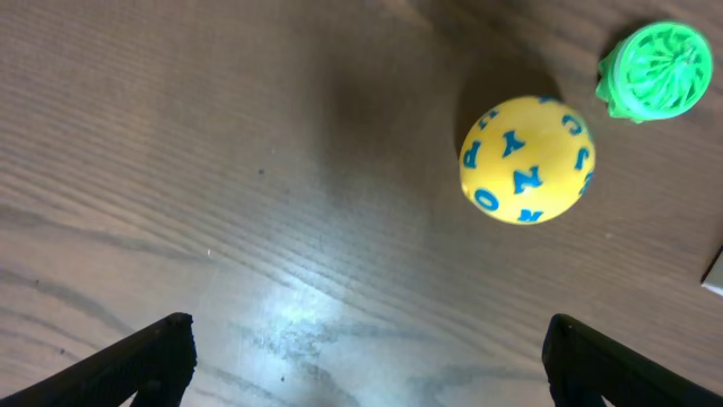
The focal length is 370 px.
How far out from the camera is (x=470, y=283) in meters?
0.235

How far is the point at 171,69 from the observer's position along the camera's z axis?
226mm

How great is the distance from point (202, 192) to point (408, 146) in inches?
5.24

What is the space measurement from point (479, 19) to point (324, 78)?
0.101 m

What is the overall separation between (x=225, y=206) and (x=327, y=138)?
7.8 cm

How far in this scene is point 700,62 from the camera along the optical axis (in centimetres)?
20.1

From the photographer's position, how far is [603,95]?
219mm

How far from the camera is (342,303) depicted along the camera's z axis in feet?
0.777

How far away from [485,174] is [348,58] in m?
0.111

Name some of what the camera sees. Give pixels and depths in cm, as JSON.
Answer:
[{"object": "green ridged toy", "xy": [655, 70], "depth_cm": 20.0}, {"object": "yellow letter ball", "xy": [526, 159], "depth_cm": 16.7}]

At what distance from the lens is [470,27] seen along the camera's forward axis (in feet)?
0.728

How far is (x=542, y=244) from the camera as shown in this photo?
23.3 cm

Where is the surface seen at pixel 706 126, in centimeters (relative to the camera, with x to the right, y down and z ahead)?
(21.3, -4.9, 22.5)

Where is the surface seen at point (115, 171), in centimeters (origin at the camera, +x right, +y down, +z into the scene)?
(-15.8, -2.1, 23.2)

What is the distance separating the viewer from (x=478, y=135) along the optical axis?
185mm
